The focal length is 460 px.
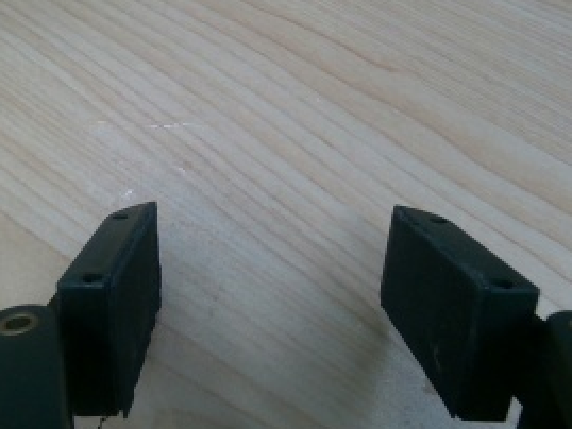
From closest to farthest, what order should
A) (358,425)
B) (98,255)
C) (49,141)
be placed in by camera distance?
(98,255) → (358,425) → (49,141)

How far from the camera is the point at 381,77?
16.0 cm

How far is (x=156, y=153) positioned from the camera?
0.418 feet

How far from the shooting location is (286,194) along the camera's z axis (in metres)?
0.128

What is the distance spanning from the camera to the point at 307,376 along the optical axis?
0.103 m

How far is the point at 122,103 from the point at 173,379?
0.083 meters

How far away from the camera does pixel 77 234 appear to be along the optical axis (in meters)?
0.110

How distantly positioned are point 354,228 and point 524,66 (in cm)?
10.0

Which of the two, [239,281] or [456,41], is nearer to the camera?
[239,281]

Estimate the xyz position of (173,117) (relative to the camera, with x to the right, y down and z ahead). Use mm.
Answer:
(-34, -29, 135)

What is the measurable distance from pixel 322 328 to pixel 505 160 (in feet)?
0.269

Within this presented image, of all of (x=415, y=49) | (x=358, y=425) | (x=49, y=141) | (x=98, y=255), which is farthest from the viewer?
(x=415, y=49)

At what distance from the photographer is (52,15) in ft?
0.491

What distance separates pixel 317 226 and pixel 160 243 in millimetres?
41

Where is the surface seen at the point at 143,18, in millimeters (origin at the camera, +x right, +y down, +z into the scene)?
(-50, -69, 156)

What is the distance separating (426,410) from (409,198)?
56 mm

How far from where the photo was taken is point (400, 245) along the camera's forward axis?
93 millimetres

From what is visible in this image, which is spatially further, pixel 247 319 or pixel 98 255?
pixel 247 319

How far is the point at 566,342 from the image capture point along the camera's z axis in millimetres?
66

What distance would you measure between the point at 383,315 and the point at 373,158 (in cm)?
4.8

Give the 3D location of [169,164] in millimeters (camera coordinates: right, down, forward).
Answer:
(-33, -14, 126)

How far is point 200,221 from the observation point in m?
0.119

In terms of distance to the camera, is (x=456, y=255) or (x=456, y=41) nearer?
(x=456, y=255)
